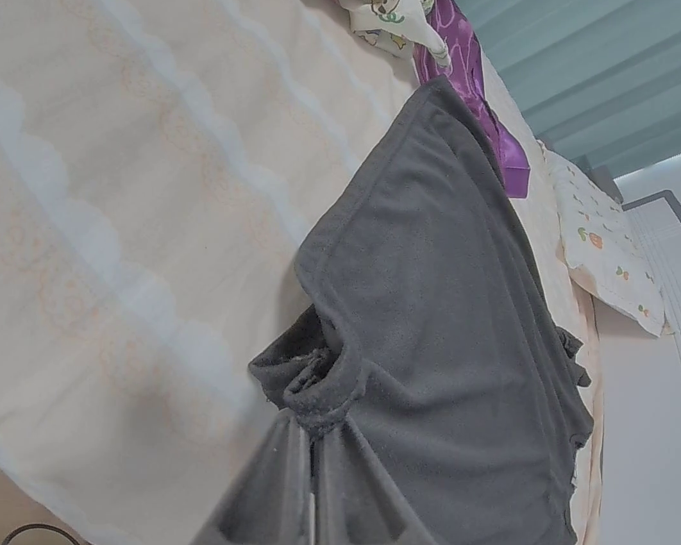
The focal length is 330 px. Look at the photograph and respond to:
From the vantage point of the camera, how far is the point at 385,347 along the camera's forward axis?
0.563 ft

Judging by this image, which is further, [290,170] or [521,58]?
[521,58]

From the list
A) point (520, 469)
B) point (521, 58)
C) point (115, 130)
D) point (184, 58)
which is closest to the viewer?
point (115, 130)

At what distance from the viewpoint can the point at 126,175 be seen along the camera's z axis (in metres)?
0.103

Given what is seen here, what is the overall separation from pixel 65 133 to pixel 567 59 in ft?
5.774

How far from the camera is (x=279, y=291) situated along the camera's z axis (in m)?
0.141

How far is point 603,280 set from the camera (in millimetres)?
707

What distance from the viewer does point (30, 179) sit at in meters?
0.077

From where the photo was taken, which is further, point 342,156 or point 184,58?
point 342,156

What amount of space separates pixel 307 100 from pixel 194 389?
0.564ft

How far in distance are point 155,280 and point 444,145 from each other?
28.1 cm

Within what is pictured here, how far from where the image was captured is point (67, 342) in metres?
0.080

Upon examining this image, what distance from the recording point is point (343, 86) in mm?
224

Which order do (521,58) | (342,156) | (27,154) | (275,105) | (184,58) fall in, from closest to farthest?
(27,154), (184,58), (275,105), (342,156), (521,58)

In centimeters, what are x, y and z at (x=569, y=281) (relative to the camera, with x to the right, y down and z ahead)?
(55.4, 2.9, 72.4)

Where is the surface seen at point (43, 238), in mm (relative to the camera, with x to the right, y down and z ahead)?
(-92, -9, 79)

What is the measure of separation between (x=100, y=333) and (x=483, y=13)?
67.23 inches

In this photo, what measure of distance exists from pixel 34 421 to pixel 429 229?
0.238 meters

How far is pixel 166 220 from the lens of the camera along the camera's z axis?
111 millimetres

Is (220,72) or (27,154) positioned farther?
(220,72)

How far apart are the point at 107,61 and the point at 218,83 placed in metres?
0.055

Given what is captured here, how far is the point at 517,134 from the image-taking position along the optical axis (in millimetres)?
782

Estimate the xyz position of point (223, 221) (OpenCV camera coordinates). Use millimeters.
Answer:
(-47, -20, 129)
